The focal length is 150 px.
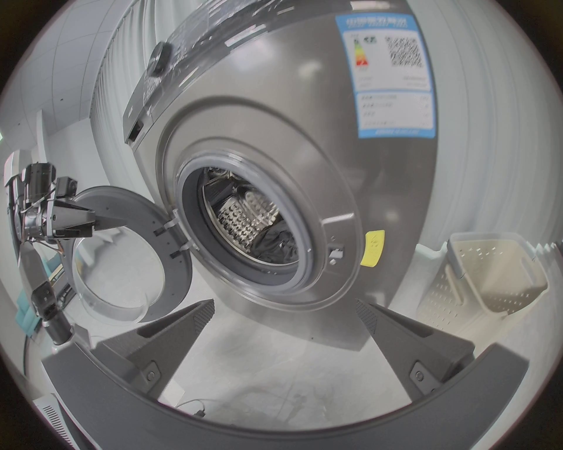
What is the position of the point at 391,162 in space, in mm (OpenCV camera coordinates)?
(94, -54, 108)

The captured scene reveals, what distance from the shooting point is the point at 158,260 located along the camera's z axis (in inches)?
13.52

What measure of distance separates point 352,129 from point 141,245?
1.590 ft

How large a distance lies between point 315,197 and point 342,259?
3.71 inches

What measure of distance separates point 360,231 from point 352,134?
0.101 m

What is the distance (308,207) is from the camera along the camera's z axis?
0.181 metres

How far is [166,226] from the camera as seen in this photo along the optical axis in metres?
0.330

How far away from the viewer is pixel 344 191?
0.474 ft

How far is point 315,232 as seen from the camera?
0.195 m

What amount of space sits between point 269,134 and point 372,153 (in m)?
0.103

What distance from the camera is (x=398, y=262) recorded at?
15.5cm

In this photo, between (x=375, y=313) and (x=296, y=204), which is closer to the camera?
(x=375, y=313)

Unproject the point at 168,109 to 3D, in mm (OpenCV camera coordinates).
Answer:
(-172, -176, 162)

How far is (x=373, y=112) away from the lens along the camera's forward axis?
92 millimetres

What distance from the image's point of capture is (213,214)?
0.422m

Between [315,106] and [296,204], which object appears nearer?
[315,106]

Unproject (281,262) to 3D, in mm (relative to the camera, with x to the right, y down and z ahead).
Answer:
(-1, 104, 411)

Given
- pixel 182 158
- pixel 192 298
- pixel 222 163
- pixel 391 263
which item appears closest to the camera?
pixel 391 263

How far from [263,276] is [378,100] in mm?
393

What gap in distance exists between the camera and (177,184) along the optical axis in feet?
0.880

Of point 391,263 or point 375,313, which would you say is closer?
point 375,313

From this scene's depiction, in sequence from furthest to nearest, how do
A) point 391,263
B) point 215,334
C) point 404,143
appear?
point 215,334 → point 391,263 → point 404,143

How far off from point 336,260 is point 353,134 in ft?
0.515
